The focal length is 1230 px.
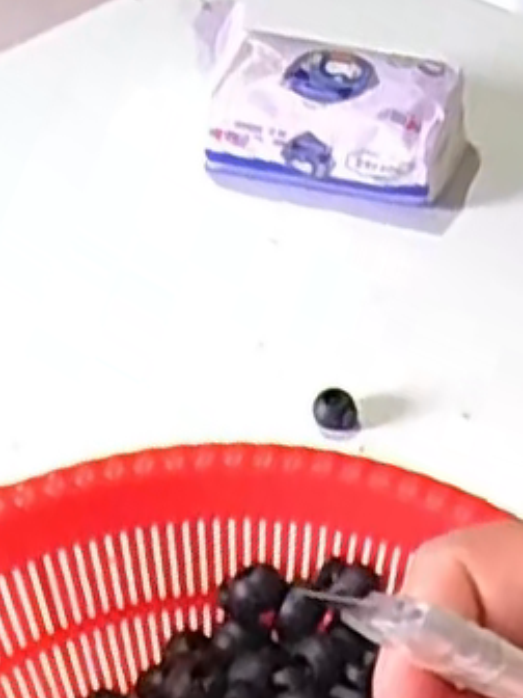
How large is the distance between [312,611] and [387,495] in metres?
0.04

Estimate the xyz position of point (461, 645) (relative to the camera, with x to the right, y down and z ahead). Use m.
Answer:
(0.033, 0.048, 0.202)

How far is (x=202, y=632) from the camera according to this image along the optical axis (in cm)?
35.4

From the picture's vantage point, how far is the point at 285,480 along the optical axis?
329mm

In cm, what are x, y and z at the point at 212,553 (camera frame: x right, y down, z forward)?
(-1.3, 5.6, 34.5)

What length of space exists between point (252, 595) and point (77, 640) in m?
0.05

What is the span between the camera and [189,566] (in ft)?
1.14

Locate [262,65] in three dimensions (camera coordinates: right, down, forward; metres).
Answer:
(0.001, -0.129, 0.555)

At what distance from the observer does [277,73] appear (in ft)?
1.80

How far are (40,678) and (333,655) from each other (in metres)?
0.08

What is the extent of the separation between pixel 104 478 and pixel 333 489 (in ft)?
0.20

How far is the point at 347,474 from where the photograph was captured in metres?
0.33

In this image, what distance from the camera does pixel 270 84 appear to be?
0.54 meters

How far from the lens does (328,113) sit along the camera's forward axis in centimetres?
52.5

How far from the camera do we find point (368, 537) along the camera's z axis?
33.2 centimetres

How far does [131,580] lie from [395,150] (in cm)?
24.5

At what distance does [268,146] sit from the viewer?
53.5 centimetres
